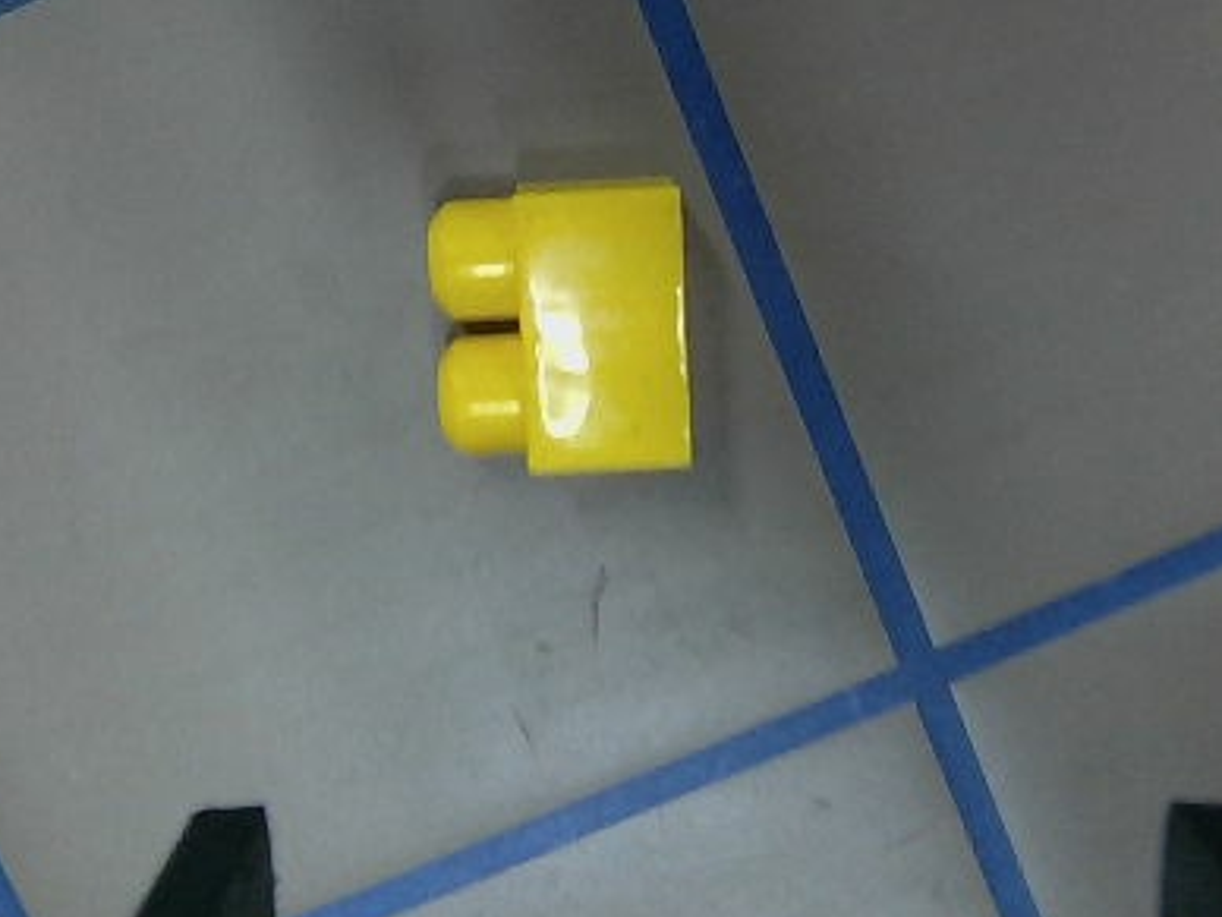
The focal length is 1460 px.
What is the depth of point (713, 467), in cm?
36.0
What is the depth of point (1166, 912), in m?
0.145
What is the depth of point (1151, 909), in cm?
38.7
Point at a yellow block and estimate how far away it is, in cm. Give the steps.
Position in the image: (574, 266)
Edges: (553, 188), (565, 471)
Span in the image = √((565 − 553)² + (471 − 188)²) = 283 px
Real span ≈ 6.3 cm
Distance from the camera = focal length × real span ÷ span in the image = 1460 × 6.3 ÷ 283 = 32.5 cm
